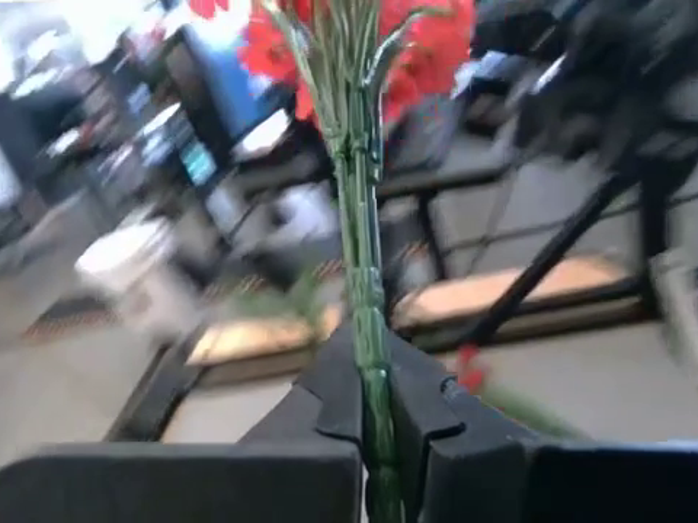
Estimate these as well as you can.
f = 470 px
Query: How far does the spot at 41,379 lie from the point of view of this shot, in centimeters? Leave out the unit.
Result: 275.1
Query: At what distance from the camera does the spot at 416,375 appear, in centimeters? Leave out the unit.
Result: 7.7
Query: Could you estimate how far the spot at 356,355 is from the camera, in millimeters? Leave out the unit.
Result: 86
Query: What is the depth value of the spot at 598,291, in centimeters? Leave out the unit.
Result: 66.6
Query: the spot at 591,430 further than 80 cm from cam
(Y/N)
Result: N
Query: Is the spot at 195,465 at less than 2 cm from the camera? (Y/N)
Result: N
